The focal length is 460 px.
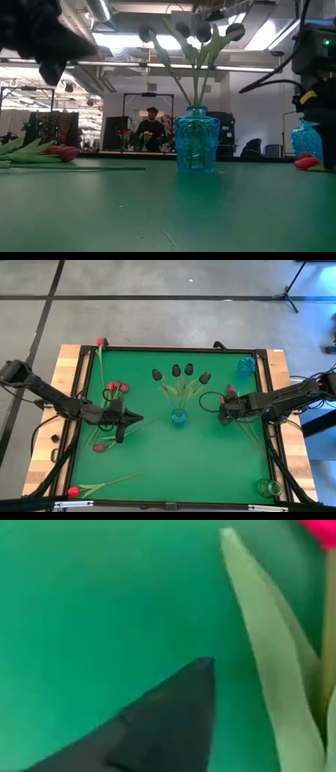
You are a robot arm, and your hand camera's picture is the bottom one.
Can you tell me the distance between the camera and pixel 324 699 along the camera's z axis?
10.7 centimetres

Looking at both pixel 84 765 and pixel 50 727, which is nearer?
pixel 84 765

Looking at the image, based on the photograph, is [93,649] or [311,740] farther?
[93,649]

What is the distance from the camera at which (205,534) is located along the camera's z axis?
120 millimetres

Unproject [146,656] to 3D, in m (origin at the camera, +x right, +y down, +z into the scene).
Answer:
(-0.005, 0.003, 0.128)

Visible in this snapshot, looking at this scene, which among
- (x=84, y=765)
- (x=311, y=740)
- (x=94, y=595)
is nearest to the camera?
(x=84, y=765)

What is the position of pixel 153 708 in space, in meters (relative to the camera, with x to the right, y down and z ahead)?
(-0.002, 0.010, 0.078)

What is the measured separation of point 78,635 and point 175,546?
0.035 metres

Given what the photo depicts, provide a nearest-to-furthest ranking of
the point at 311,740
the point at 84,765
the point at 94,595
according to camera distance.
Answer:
the point at 84,765
the point at 311,740
the point at 94,595

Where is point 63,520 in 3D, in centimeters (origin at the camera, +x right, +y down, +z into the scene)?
(-2.7, -3.3, 12.5)

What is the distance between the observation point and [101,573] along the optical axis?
126 mm

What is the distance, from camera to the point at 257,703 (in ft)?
0.413

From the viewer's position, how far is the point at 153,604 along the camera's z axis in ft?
0.412

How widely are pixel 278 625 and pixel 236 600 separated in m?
0.019

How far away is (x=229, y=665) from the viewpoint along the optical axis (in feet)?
0.412

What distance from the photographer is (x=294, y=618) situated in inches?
4.35

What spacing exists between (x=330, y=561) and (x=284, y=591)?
0.058 ft

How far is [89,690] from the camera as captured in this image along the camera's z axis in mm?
132

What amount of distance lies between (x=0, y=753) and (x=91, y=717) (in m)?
0.026

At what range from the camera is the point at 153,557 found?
0.123 meters

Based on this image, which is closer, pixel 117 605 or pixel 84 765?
pixel 84 765
